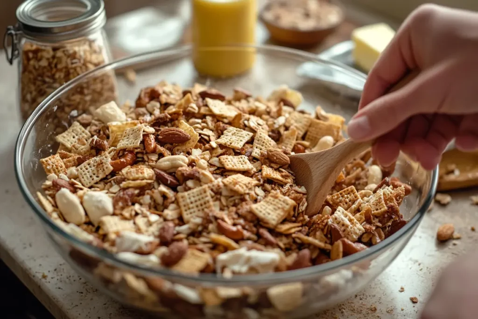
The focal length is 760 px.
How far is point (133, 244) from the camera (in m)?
0.447
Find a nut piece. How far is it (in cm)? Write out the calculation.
Location: (70, 206)
Endpoints: (59, 190), (81, 223)
Size in pixels = sqrt((81 - 59)^2 + (223 - 190)^2) = 40 px
Physical size ≈ 2.5 cm
Distance = focal length * physical size / size in pixels = 760 * 2.5 / 40 = 47.5 cm
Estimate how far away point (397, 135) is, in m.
0.497
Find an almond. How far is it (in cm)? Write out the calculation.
Location: (173, 136)
Endpoints: (158, 135), (190, 137)
Size in pixels = sqrt((190 - 158)^2 + (137 - 135)^2) = 32 px
Physical size ≈ 2.2 cm
Distance = focal length * physical size / size in pixels = 760 * 2.2 / 32 = 52.3 cm
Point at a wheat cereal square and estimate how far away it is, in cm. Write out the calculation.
Location: (273, 208)
Endpoints: (255, 214), (295, 202)
Size in pixels = sqrt((295 - 255)^2 + (214 - 202)^2) = 42 px
Physical size ≈ 2.6 cm
Distance = focal length * physical size / size in pixels = 760 * 2.6 / 42 = 47.0 cm
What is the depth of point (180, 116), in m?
0.546
